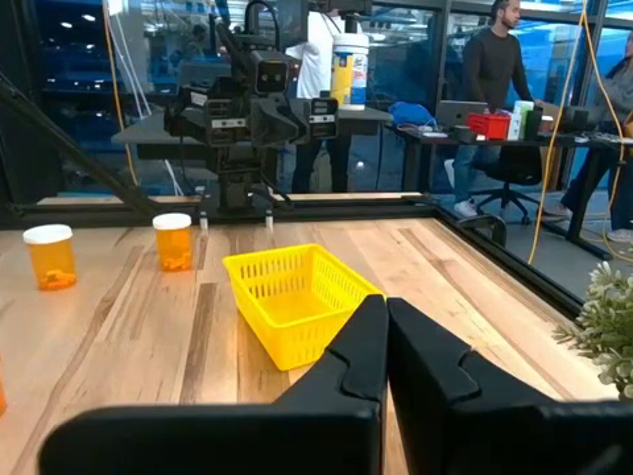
By how much, and which way, is the basket at pixel (300, 292) off to the side of the gripper? Roughly is fine.
left: 7 cm
If the end effector travels 65 cm straight along where it's pointed, does it stop short of the basket at pixel (300, 292)? (yes/no)
no
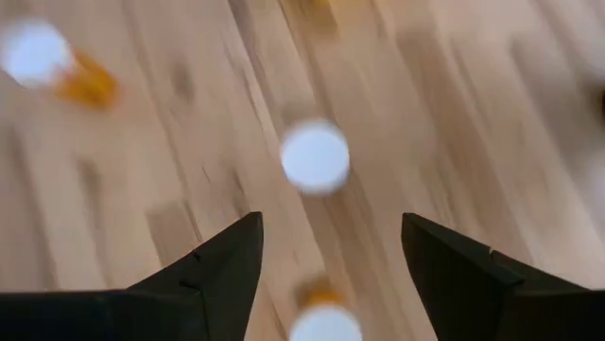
By how much, and which way, is the round white cap at pixel (36, 53) off to the side of the gripper? Roughly is fine.
left: 21 cm
If the end effector travels 7 cm straight along where it's pointed, does it stop short of the round white cap at pixel (36, 53)? (yes/no)
yes
